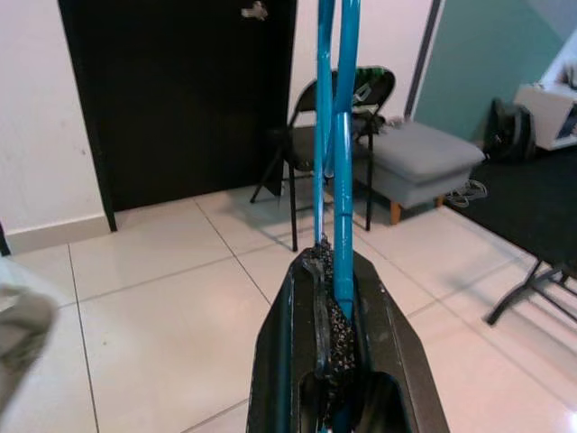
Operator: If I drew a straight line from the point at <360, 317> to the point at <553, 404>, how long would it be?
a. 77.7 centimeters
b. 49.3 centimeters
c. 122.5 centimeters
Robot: c
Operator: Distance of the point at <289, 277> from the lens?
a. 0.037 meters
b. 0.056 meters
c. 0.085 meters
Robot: c
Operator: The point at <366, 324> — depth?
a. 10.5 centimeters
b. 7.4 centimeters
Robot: b
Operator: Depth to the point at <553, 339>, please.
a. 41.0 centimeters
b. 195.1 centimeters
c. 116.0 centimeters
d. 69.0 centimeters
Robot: c
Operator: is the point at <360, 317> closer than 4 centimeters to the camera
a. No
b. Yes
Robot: a
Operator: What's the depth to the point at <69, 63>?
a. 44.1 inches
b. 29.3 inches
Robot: a
